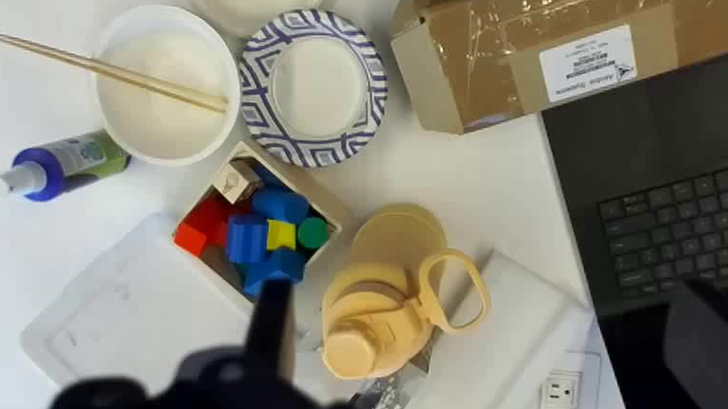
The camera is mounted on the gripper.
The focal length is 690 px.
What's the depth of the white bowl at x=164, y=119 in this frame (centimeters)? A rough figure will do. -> 73 cm
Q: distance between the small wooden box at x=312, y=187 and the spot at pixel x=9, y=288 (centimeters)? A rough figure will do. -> 41 cm
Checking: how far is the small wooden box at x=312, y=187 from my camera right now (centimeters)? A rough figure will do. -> 72 cm
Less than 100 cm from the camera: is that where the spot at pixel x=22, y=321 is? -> Yep
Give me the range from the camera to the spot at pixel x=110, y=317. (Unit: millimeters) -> 763 mm
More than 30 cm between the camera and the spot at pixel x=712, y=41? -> Yep
